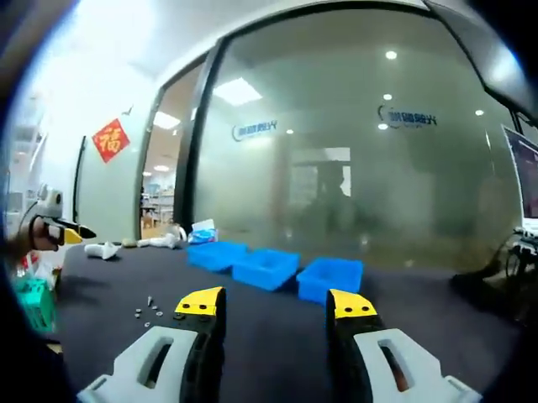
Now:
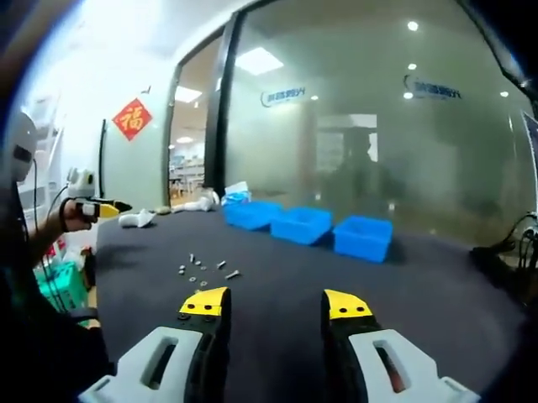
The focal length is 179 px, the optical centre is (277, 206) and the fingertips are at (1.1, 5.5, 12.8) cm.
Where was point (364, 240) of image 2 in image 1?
[331, 283]
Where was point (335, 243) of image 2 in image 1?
[299, 289]
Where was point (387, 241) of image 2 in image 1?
[358, 281]
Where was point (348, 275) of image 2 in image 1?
[314, 320]
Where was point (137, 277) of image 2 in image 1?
[97, 314]
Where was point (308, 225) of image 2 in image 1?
[271, 270]
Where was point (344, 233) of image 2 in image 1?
[309, 279]
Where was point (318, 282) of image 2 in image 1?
[285, 325]
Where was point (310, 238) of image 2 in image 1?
[273, 284]
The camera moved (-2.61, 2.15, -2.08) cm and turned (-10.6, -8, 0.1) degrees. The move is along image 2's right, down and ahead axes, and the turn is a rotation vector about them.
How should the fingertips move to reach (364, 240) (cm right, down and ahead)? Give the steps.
Match in image 1: (331, 283)
Lens distortion: too large to triangulate
Depth by eye ~ 30.9 cm
Right of the camera ~ 16.5 cm
Down from the camera ~ 6.4 cm
From the fingertips = (right, down, depth) - fingertips = (16.5, 6.4, 30.9) - (1.1, 5.5, 12.8) = (15.4, 0.9, 18.1) cm
Would the fingertips close on that exact spot? no
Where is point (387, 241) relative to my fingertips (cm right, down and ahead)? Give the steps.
Match in image 1: (358, 281)
Lens distortion: too large to triangulate
Depth by eye ~ 28.2 cm
Right of the camera ~ 20.4 cm
Down from the camera ~ 6.4 cm
From the fingertips = (right, down, depth) - fingertips = (20.4, 6.4, 28.2) - (1.1, 5.5, 12.8) = (19.3, 0.9, 15.4) cm
Would the fingertips close on that exact spot? no
